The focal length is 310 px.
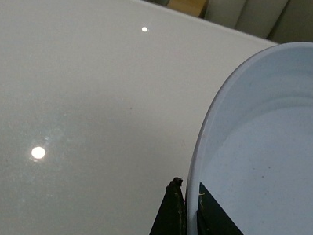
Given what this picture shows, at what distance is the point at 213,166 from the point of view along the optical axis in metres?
0.123

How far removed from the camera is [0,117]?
383mm

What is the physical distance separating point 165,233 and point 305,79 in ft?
0.402

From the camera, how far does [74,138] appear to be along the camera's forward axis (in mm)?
398

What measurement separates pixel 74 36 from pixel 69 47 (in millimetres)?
29

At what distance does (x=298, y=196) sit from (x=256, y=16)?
28.68 inches

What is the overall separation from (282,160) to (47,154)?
29.8cm

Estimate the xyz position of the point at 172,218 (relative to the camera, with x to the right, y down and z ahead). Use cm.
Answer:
(0.4, 2.5, 7.8)

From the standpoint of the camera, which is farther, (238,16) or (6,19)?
(238,16)

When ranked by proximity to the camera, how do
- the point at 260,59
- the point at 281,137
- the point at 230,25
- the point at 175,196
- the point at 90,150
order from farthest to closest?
1. the point at 230,25
2. the point at 90,150
3. the point at 281,137
4. the point at 260,59
5. the point at 175,196

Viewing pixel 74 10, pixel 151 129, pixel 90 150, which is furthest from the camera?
pixel 74 10

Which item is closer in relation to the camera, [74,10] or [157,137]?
[157,137]

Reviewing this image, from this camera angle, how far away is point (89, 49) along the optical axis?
50.4 cm

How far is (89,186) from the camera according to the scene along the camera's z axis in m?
0.366

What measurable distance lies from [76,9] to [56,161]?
0.305 metres

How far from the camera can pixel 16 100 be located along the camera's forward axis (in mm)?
405

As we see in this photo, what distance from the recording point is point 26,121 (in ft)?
1.282

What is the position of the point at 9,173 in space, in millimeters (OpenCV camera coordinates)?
(-165, 62, 345)

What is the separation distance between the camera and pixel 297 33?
823mm

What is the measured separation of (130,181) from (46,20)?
0.309 meters

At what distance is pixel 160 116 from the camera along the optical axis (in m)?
0.467

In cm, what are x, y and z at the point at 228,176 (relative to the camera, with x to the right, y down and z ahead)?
(2.9, 2.4, 12.6)

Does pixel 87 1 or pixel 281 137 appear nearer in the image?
pixel 281 137
